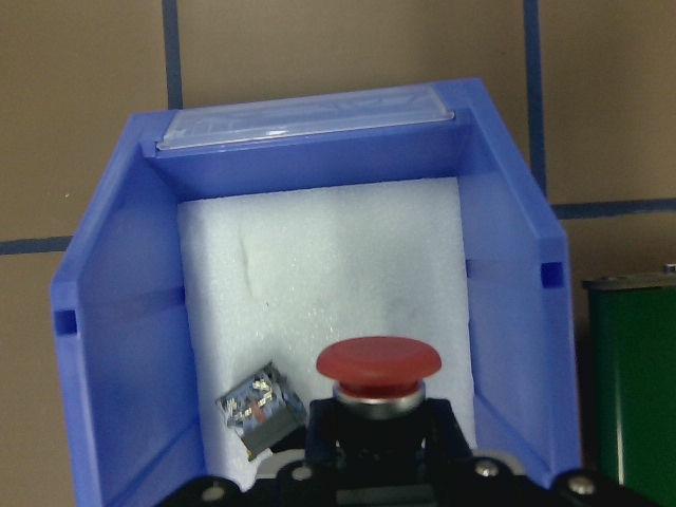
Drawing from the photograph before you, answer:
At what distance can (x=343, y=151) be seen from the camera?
0.27m

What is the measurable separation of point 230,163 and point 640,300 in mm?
229

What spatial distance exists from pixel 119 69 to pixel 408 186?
0.21m

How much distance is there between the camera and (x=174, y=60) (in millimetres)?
327

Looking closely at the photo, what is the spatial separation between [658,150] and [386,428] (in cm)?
29.0

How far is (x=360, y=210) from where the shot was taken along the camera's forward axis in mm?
297

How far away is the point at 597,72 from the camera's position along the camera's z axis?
322 mm

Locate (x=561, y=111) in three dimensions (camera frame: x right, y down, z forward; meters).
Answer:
(0.146, -0.095, 0.323)

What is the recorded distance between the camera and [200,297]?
0.30 metres

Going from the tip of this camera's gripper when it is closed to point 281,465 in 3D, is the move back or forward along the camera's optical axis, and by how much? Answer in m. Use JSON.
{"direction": "back", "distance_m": 0.042}

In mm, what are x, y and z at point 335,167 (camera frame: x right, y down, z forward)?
(-3, -50, 280)

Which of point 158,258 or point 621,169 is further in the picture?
point 621,169

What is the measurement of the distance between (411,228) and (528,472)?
144mm

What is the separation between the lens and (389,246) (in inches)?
11.67

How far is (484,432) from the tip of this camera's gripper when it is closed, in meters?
0.14

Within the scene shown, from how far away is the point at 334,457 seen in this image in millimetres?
123

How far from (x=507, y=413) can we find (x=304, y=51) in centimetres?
25.3

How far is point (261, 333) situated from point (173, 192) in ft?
0.33

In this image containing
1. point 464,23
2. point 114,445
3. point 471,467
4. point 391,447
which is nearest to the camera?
point 471,467

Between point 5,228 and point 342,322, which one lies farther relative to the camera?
point 5,228

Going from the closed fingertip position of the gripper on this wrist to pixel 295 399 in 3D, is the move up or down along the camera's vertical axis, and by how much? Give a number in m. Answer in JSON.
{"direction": "down", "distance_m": 0.027}

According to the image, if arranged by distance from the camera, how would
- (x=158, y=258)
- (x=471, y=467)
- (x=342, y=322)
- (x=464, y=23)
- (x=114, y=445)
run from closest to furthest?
(x=471, y=467) < (x=114, y=445) < (x=158, y=258) < (x=342, y=322) < (x=464, y=23)

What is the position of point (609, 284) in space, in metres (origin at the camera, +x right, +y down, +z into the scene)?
(0.141, 0.015, 0.256)

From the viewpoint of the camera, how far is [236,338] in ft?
0.98

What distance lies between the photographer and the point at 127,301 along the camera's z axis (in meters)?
0.23

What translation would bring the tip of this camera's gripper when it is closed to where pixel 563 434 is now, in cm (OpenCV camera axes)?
(7.3, 1.2, 2.8)

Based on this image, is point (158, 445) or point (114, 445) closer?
point (114, 445)
